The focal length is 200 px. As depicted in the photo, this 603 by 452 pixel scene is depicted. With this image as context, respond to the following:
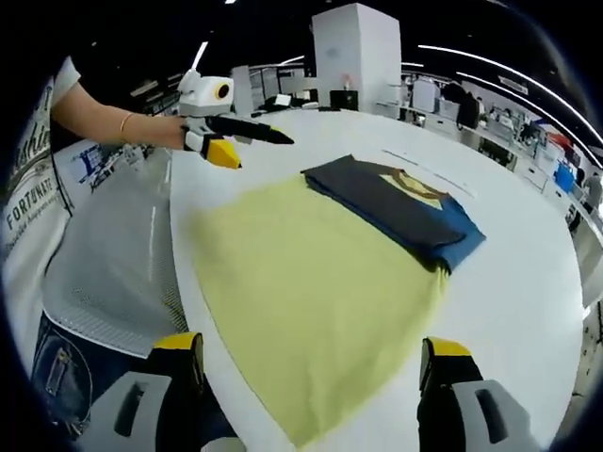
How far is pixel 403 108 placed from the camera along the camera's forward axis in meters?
2.06

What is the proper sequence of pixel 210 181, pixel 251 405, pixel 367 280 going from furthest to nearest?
pixel 210 181, pixel 367 280, pixel 251 405

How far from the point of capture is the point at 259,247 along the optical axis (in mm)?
263

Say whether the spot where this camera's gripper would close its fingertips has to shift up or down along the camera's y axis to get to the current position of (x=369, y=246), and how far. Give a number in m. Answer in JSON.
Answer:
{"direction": "up", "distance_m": 0.052}

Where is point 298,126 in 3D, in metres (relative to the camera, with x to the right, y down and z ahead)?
(-0.049, -0.522, 0.780)

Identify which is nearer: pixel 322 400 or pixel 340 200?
pixel 322 400

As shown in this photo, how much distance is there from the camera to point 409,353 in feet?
0.49

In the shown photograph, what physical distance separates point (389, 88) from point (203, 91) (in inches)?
111.54

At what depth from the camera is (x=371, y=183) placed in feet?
1.16

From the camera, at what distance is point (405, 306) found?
0.608ft

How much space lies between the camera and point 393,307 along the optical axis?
187 millimetres

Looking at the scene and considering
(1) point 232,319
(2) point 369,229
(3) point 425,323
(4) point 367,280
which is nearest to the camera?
(3) point 425,323

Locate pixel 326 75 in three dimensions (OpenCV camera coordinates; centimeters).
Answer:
(28.1, -274.8, 239.8)

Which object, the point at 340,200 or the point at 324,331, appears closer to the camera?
the point at 324,331

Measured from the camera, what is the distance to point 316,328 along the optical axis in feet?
0.59

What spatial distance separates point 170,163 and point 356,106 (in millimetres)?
2618

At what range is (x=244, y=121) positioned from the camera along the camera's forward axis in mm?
248

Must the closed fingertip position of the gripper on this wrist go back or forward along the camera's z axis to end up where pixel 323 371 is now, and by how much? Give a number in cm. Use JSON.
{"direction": "forward", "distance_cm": 2.2}

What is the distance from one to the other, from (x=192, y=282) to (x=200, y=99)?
24.8cm

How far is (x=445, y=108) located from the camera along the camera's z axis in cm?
149.7

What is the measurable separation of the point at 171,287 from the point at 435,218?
1.360 feet

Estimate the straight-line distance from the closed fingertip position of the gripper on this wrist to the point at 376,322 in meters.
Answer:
0.08

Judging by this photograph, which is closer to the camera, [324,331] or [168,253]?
[324,331]

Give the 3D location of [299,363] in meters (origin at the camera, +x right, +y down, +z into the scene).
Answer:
(-0.009, 0.108, 0.157)

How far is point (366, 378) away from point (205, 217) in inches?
13.59

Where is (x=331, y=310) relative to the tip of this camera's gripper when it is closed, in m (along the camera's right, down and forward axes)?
(0.011, 0.012, 0.065)

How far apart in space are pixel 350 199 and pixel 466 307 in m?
0.24
